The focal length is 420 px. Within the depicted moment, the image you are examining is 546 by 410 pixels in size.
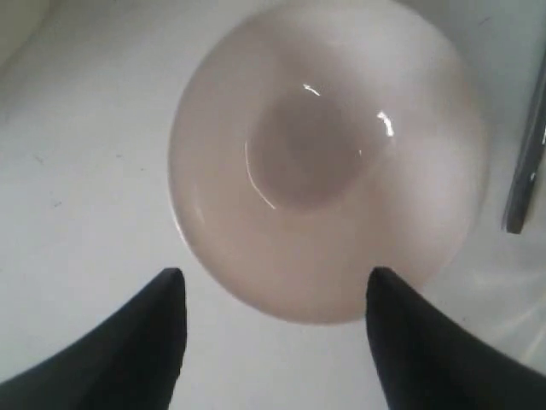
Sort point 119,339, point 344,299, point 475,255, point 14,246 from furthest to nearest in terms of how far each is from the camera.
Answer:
1. point 475,255
2. point 14,246
3. point 344,299
4. point 119,339

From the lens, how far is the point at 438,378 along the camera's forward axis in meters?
0.073

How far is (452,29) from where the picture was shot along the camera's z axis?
199 millimetres

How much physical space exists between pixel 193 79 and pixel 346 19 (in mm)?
70

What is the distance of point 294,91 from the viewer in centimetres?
19.1

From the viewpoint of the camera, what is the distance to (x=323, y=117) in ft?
0.638

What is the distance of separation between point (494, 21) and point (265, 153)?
0.126 m

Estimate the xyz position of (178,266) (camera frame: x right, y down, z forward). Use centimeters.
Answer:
(-4.2, 3.7, 19.1)

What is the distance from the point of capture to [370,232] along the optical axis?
187 millimetres

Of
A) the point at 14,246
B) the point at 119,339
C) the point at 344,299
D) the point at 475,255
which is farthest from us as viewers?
the point at 475,255

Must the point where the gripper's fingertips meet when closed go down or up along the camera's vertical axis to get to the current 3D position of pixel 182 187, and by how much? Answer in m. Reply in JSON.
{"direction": "up", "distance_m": 0.031}

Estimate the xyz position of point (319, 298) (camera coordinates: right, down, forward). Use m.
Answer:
(0.018, 0.043, 0.159)

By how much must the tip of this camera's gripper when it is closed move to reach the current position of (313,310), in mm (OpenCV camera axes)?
(14, 14, 35)

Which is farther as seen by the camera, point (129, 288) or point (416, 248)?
point (129, 288)

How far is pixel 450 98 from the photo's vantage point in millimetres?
178

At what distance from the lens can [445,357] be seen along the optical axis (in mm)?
74

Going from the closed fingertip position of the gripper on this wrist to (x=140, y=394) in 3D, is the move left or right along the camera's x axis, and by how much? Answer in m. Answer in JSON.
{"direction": "left", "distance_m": 0.028}

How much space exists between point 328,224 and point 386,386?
0.322 feet

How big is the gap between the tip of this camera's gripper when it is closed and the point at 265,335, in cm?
9.1

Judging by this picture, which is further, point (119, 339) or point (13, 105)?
point (13, 105)

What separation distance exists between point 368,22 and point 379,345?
4.20 inches

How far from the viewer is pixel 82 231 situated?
18.3 centimetres

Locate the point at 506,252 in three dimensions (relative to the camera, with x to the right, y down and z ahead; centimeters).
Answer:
(12.0, 3.4, 21.7)

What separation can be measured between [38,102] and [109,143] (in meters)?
0.032

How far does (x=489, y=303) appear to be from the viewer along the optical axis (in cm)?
21.9

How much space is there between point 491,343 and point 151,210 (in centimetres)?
18.6

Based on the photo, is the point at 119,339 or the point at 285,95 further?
the point at 285,95
